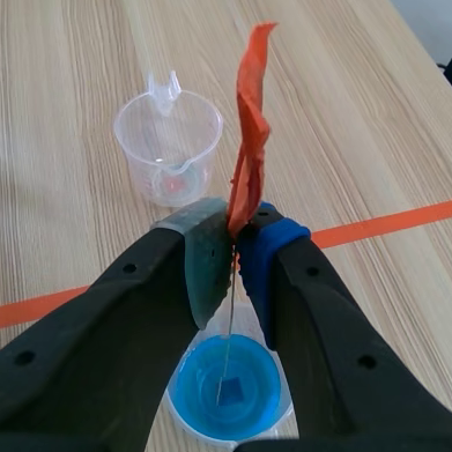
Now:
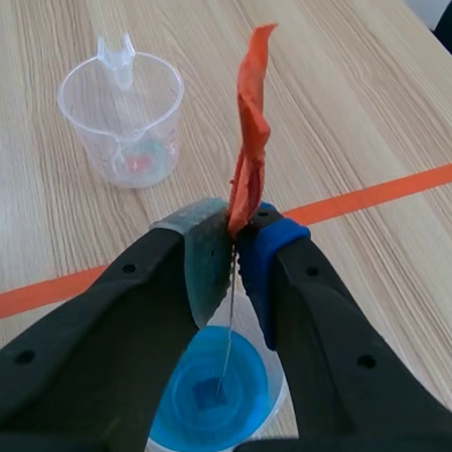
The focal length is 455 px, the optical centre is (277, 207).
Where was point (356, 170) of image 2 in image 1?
[366, 201]
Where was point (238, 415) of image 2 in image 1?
[254, 411]
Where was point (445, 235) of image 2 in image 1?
[441, 265]
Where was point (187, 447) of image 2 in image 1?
[212, 435]
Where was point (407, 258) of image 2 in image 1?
[405, 284]
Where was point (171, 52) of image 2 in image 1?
[206, 80]
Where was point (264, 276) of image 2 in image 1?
on the gripper
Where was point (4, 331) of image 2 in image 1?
hidden
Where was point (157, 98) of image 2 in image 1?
[197, 130]
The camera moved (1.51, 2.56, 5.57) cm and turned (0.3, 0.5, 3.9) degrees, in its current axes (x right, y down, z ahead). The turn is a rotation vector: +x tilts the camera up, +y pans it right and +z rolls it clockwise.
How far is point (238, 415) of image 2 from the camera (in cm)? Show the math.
Match in image 1: (254, 411)
Lens distortion: small
Corrected for the turn = (254, 411) rotated by (-0.3, -0.5, -3.9) degrees = (264, 415)
Parallax in x = 264 - 238 = 26 px
Pixels from centre = 264 - 277 = -13 px
Depth = (focal length * move right - pixels from centre * move ahead) / parallax = (455 * 1.51 - (-13) * 5.57) / 26 = (687.05 - (-72.41)) / 26 = 759.46 / 26 = 29.2 cm
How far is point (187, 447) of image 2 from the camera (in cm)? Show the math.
Match in image 1: (212, 435)
Lens distortion: small
Corrected for the turn = (212, 435) rotated by (-0.3, -0.5, -3.9) degrees = (224, 442)
Parallax in x = 224 - 187 = 37 px
Pixels from centre = 224 - 277 = -53 px
Depth = (focal length * move right - pixels from centre * move ahead) / parallax = (455 * 1.51 - (-53) * 5.57) / 37 = (687.05 - (-295.21)) / 37 = 982.26 / 37 = 26.5 cm
